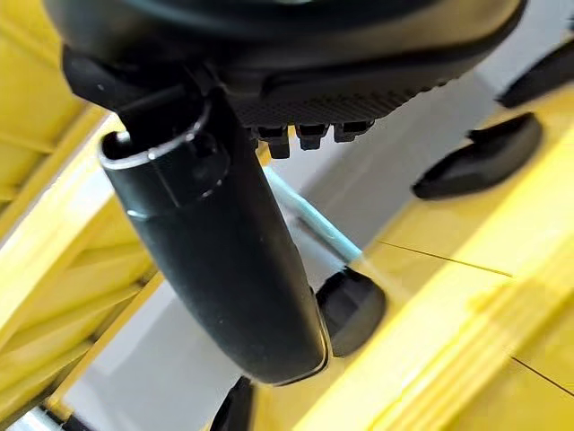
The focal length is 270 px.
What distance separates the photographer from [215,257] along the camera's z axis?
63 mm

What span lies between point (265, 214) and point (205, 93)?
29 mm

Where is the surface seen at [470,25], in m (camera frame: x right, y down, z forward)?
(0.031, -0.033, 0.045)

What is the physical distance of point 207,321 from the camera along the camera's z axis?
0.07m

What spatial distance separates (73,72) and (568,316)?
36.0cm

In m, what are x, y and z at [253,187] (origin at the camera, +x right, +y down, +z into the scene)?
(-0.008, -0.009, 0.064)

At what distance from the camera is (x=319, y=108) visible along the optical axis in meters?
0.07

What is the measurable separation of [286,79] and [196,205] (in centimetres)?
3.3

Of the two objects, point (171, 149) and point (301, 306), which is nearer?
point (171, 149)

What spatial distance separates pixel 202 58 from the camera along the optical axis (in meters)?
0.05

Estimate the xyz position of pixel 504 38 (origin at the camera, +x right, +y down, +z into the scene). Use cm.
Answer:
(4.0, -3.4, 4.9)

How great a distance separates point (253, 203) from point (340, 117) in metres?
0.03

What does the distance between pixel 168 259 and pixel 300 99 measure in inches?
1.90

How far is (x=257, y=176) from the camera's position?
6.5 centimetres

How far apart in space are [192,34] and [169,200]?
0.03m

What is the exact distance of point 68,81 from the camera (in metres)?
0.05

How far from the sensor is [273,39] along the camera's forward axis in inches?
1.92

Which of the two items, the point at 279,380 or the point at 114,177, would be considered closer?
the point at 114,177

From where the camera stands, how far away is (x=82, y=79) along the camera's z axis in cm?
5.0

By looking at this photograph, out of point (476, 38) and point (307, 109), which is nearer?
point (476, 38)

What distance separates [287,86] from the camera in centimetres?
5.9
